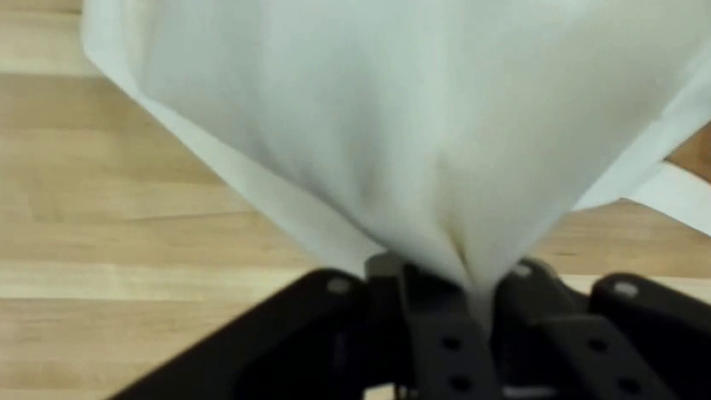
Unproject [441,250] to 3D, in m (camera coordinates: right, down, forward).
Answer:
(0.019, 0.011, 0.138)

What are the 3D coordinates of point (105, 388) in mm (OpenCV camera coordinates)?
(-151, 113, 374)

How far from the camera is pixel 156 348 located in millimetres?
353

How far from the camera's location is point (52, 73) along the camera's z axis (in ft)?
0.793

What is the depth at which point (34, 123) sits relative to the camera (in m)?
0.255

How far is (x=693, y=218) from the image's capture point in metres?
0.327

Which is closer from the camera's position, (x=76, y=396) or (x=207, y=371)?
(x=207, y=371)

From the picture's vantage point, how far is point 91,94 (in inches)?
9.81

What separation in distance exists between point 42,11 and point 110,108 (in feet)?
0.149

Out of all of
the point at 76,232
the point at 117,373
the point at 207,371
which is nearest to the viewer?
the point at 207,371

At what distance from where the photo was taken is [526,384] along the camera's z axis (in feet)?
0.362

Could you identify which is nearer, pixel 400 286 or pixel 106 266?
pixel 400 286

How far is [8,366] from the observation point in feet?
1.157

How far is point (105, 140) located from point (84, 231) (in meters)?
0.056

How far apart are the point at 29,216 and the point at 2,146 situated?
0.039 meters

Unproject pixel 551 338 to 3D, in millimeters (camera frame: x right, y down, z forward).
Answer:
(31, 22, 101)

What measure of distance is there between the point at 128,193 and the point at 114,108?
46 millimetres

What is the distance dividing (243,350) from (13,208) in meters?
0.230

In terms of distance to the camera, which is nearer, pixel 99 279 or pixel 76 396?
pixel 99 279

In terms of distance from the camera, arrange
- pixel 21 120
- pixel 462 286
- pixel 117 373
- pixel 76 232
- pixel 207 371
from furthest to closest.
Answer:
pixel 117 373
pixel 76 232
pixel 21 120
pixel 462 286
pixel 207 371

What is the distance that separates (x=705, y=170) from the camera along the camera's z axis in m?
0.309

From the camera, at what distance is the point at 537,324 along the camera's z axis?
0.107 metres

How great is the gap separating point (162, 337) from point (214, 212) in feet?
0.323
